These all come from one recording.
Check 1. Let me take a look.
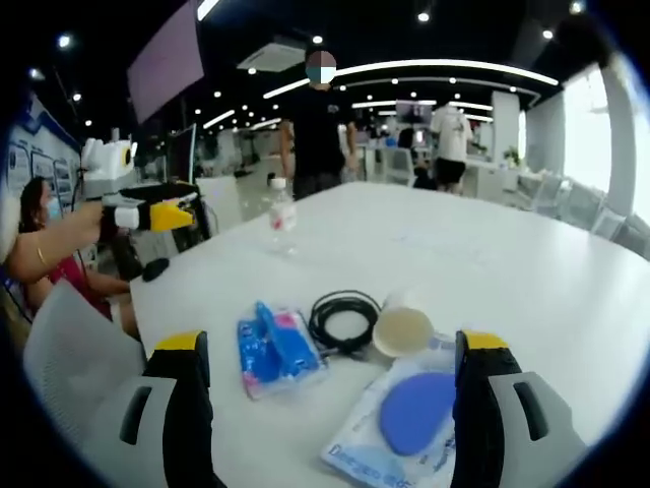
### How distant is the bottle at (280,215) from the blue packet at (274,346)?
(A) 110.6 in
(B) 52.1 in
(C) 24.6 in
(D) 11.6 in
D

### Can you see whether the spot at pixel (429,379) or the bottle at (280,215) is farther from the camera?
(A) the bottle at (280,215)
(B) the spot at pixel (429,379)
A

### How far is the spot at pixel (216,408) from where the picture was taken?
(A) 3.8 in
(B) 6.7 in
B

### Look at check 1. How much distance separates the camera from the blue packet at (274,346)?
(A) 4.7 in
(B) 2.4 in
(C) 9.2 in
C

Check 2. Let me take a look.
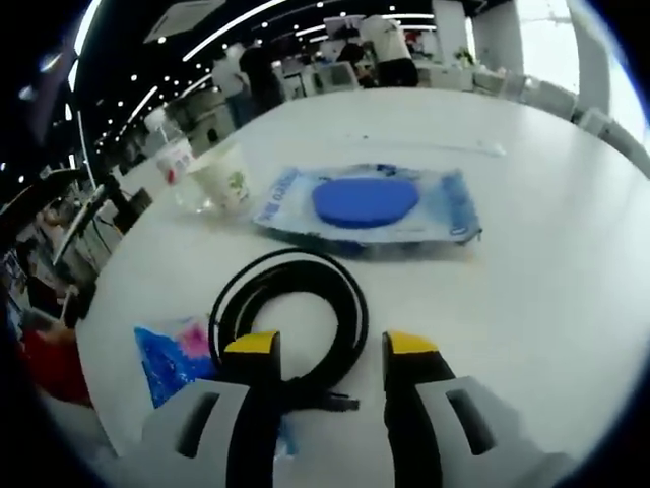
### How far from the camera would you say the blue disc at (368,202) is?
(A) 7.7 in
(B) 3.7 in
A

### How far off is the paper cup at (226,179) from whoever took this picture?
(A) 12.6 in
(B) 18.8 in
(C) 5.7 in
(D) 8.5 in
D

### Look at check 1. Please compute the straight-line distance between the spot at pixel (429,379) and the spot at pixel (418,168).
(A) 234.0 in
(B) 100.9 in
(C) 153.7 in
B

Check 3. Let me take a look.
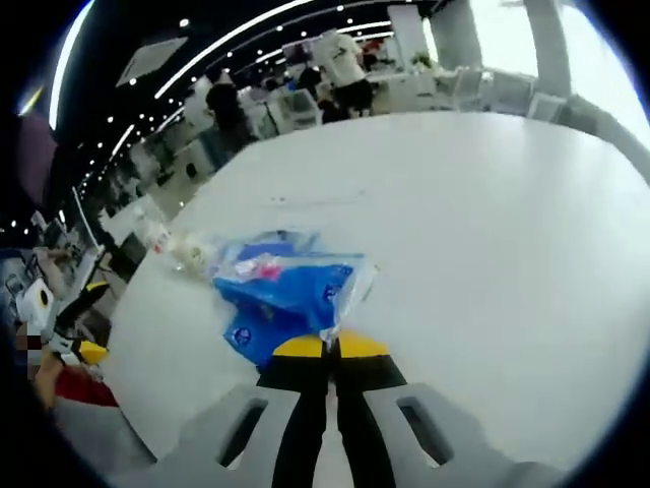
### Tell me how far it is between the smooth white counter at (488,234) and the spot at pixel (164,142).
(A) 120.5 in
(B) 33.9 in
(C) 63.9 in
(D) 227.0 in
D

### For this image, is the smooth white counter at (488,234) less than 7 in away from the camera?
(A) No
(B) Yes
A

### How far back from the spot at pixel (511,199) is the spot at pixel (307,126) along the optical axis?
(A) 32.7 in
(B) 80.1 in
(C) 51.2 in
B

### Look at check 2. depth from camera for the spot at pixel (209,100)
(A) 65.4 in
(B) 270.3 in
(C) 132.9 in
C

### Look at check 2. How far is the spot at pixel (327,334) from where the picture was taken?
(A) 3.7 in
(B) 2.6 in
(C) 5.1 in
C

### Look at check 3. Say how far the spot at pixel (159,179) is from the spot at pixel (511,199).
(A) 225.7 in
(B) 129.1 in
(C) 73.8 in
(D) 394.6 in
A

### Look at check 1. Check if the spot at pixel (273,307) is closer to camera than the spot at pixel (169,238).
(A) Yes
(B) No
A

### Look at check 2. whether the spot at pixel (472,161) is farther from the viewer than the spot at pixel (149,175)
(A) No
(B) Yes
A

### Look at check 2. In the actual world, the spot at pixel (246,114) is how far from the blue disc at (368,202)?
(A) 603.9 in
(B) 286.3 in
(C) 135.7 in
C

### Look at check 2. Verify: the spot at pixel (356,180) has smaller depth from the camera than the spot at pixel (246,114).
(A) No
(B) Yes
B

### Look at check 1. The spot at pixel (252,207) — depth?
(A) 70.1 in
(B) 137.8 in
B

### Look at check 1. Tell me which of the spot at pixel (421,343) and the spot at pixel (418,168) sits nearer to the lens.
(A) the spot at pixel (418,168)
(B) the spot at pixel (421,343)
B

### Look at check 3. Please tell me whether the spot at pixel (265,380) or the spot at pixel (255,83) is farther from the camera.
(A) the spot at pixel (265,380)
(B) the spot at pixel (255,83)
B

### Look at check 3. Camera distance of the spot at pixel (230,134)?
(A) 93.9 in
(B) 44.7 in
A

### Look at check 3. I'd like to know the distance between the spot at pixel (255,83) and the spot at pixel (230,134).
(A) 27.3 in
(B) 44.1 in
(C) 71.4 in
B

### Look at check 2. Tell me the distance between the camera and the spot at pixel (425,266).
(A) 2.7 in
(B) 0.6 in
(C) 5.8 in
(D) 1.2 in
C

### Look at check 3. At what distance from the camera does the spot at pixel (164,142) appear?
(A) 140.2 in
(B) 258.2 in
A

